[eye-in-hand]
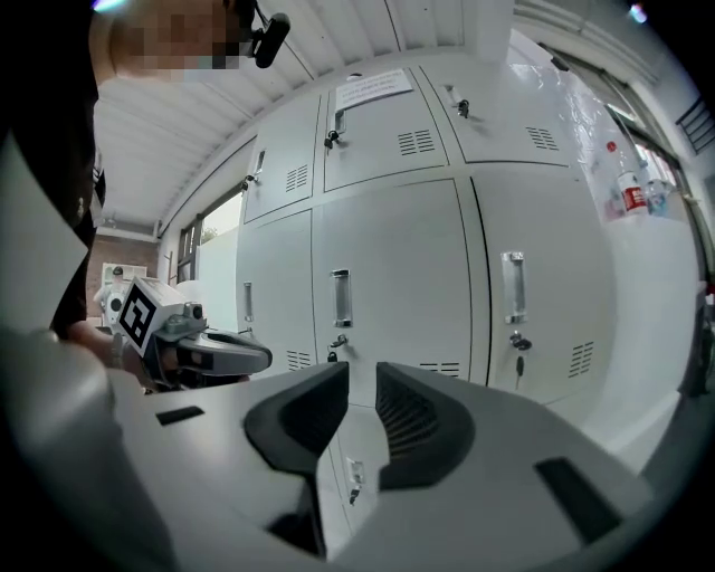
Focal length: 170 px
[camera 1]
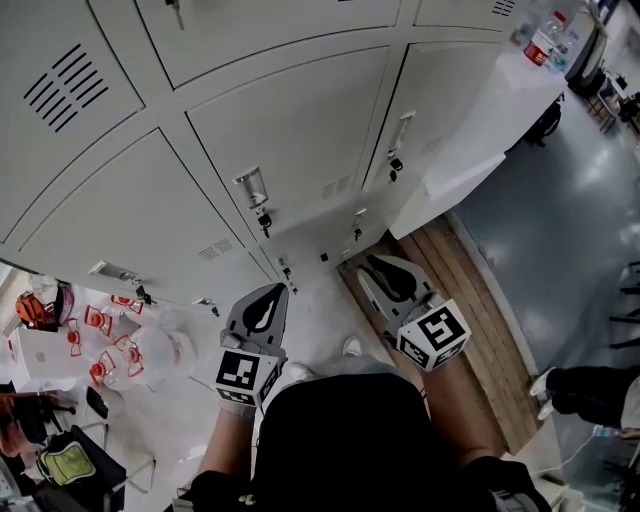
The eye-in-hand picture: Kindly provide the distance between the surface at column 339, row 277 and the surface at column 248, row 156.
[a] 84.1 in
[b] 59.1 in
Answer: a
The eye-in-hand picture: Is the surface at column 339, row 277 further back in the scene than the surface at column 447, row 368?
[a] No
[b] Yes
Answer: b
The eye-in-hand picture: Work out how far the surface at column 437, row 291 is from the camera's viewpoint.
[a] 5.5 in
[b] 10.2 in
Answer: b
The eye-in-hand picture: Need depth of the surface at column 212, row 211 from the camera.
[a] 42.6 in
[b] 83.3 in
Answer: b
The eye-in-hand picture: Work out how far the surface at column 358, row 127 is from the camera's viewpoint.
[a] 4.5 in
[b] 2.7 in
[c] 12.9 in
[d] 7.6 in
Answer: c
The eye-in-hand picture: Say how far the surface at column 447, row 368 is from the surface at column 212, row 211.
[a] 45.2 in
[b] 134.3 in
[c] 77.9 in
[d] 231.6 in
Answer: b
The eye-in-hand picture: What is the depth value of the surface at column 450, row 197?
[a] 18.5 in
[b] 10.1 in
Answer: b
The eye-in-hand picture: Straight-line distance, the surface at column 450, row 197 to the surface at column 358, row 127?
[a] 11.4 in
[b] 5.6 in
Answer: a
